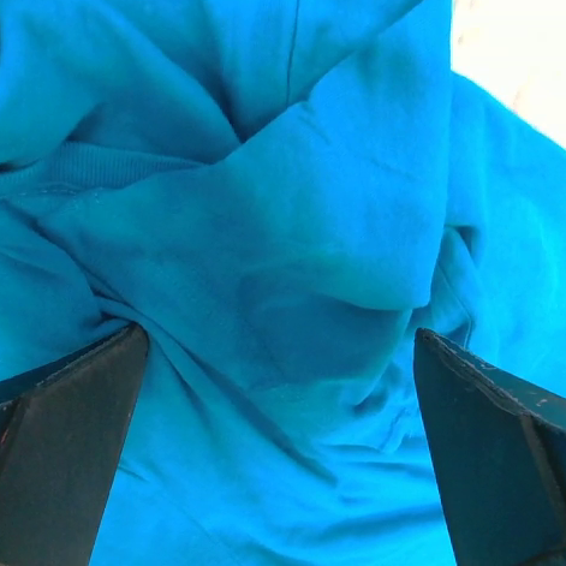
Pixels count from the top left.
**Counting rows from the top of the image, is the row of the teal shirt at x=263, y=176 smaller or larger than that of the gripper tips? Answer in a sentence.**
The row number is smaller for the teal shirt at x=263, y=176.

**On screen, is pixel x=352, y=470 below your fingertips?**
Yes.

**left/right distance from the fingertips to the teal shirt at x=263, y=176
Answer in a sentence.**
The left/right gap between the gripper fingers and the teal shirt at x=263, y=176 measures 3 mm left.

